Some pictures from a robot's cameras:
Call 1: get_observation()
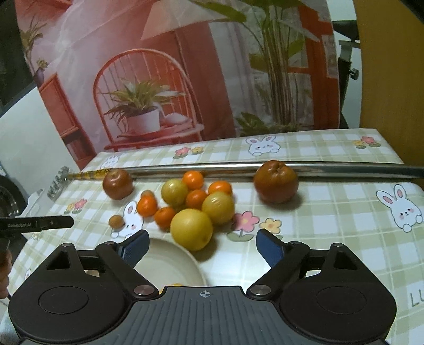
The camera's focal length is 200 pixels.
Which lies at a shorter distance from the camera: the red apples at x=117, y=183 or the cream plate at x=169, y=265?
The cream plate.

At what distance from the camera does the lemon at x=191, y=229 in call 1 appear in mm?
271mm.

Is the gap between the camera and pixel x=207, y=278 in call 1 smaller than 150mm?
No.

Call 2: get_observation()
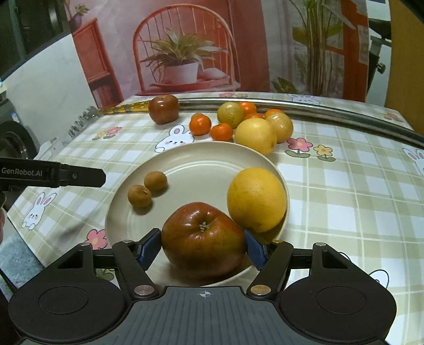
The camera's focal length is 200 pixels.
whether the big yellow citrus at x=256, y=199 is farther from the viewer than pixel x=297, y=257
Yes.

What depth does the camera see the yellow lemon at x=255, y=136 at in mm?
271mm.

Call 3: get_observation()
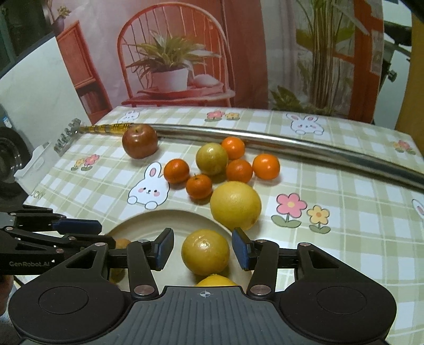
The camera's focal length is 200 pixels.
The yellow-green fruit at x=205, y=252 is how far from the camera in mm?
163mm.

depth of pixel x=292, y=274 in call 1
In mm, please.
67mm.

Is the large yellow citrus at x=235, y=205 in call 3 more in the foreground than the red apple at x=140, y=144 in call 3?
Yes.

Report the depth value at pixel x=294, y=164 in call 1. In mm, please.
347mm.

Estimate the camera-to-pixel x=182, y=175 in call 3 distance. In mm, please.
323mm.

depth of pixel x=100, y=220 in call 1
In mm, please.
418mm.

